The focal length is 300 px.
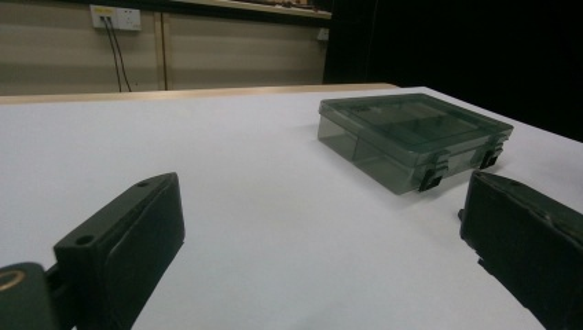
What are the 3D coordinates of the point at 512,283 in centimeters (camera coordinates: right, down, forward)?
(5.5, 3.0, 7.4)

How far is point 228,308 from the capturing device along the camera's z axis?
6.21 inches

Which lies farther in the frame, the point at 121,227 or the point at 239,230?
the point at 239,230

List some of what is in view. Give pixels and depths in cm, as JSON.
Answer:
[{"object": "box", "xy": [413, 138], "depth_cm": 28.3}]

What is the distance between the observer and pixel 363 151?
0.30m

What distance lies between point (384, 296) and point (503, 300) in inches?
3.15

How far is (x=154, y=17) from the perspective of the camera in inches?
50.52

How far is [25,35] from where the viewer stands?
1.09 metres

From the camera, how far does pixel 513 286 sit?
73mm

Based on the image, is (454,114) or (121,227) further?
(454,114)

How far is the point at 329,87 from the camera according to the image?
2.154 feet

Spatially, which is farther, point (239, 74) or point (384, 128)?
point (239, 74)

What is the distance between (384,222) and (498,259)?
0.17 meters

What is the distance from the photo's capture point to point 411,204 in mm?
267

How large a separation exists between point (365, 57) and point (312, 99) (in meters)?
1.02

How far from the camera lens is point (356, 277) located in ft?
0.62

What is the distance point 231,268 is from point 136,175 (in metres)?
0.13

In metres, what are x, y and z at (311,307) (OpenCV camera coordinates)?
(0.011, 0.079, 0.165)
